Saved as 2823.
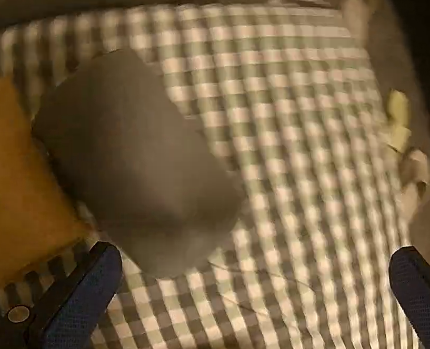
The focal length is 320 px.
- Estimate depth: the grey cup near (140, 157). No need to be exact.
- About 134 millimeters.
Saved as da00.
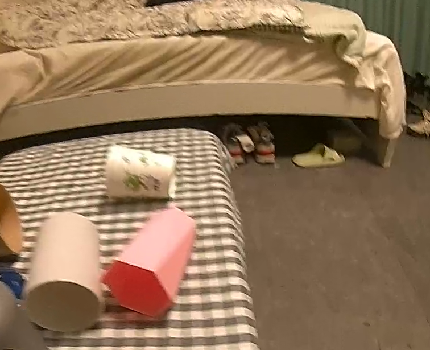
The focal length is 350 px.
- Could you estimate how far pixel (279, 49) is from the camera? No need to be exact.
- About 1293 millimeters.
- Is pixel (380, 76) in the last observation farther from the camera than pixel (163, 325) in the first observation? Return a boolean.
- True
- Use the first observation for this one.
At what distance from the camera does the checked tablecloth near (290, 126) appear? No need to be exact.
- About 227 millimeters.
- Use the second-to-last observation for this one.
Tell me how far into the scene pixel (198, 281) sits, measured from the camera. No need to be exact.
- About 203 millimeters.
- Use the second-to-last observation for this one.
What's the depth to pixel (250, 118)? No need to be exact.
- About 220 millimeters.
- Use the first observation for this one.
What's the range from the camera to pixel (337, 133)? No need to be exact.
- About 237 millimeters.
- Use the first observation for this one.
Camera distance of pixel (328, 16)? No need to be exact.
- About 247 millimeters.
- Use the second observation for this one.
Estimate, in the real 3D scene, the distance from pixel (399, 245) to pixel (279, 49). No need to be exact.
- About 839 millimeters.
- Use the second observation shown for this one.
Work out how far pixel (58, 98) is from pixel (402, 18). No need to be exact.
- About 2902 millimeters.
